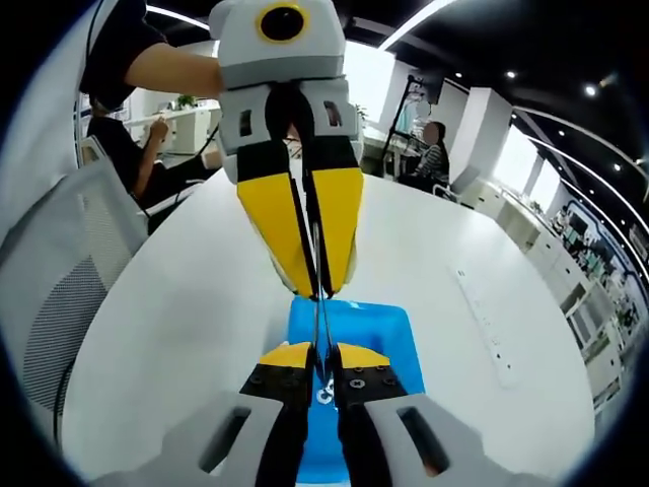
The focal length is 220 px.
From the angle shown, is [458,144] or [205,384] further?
[458,144]

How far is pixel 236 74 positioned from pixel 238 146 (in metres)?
0.059

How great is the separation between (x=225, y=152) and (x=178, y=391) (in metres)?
0.206

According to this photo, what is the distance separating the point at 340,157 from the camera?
86mm

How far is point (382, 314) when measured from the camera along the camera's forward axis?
0.712 ft

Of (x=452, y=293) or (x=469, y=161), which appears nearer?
(x=452, y=293)

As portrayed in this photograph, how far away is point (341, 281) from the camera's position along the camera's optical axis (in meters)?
0.073

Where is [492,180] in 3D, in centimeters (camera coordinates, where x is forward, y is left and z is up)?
(350.6, -369.3, 149.6)

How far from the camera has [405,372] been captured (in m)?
0.173

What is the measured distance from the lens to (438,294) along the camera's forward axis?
0.323 meters

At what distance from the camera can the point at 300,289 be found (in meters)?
0.069

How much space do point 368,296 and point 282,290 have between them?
0.388ft

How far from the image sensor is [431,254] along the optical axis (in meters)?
0.420

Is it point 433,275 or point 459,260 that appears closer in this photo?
point 433,275

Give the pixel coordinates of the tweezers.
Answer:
(317, 296)

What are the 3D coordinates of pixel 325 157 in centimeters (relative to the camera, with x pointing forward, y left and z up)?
(8.5, 0.0, 3.8)

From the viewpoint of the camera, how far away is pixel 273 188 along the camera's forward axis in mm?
76

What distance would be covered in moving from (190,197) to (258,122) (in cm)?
39.1
